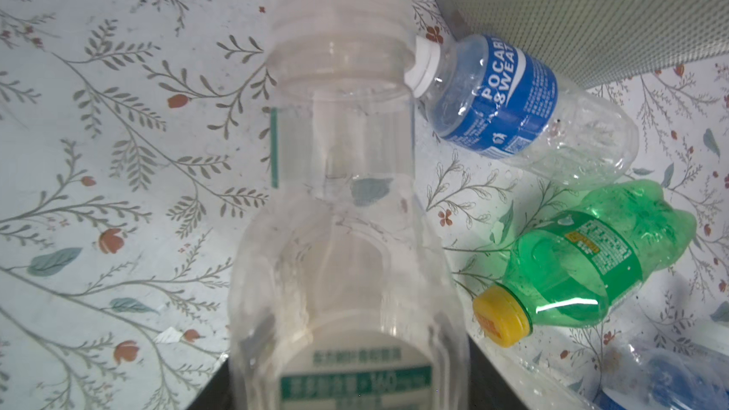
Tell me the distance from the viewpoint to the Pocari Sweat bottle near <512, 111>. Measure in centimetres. 15.3 cm
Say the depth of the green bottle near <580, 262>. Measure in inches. 6.6 in
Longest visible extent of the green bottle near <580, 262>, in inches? 5.9 in
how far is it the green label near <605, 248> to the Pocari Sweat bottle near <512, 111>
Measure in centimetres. 10.0 cm
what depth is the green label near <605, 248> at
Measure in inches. 6.7 in
